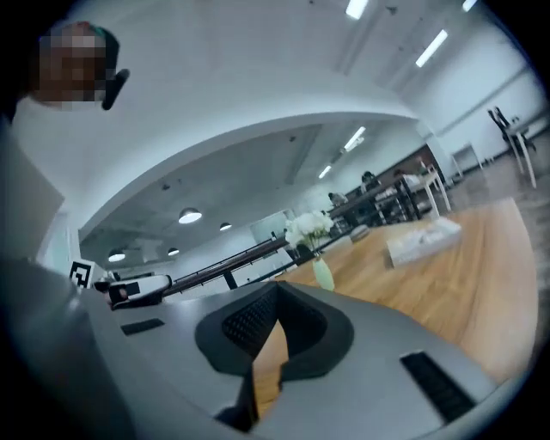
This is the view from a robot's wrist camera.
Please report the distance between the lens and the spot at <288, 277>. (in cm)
77.3 centimeters
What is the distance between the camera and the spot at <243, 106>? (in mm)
1261 millimeters
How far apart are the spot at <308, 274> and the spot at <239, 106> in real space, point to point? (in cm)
189.4 centimeters
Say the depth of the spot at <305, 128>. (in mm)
3439 millimeters
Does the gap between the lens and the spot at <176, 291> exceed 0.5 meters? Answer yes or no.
yes
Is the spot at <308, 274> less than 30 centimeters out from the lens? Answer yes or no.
no
